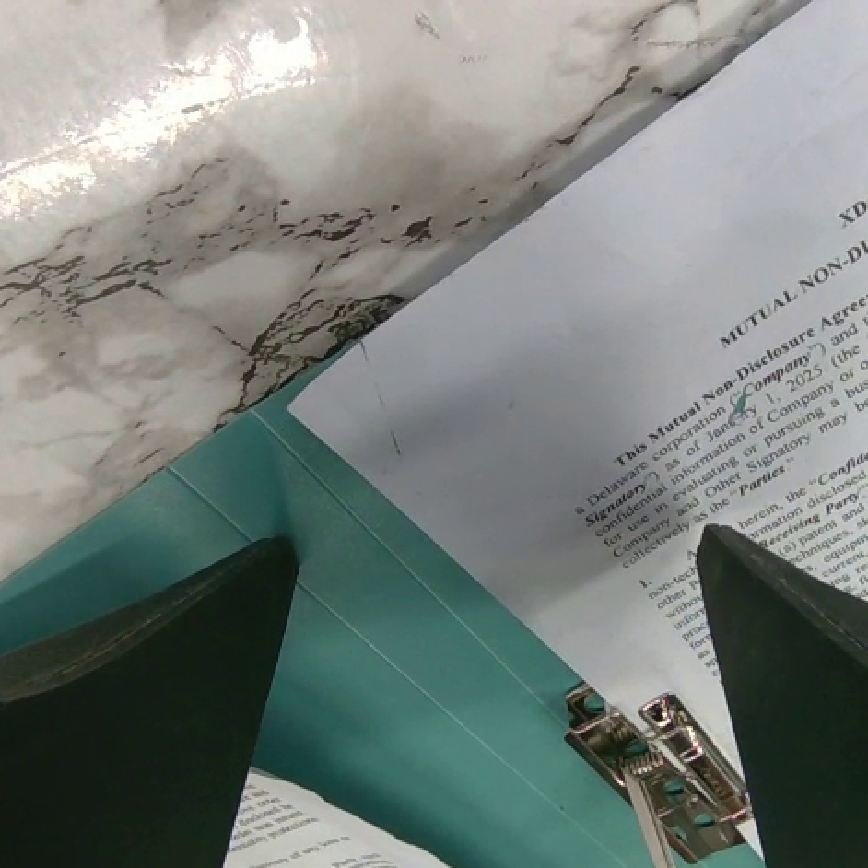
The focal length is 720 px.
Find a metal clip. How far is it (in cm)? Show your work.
Pixel: (692, 784)
Edges: (625, 797), (698, 726)
Span in the image = sqrt((698 - 625)^2 + (797 - 726)^2) = 102 px
Physical span ≈ 2.8 cm
Distance = focal length * physical span / span in the image = 720 * 2.8 / 102 = 19.8 cm
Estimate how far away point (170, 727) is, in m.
0.097
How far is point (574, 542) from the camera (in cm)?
16.1
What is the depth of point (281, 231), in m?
0.121
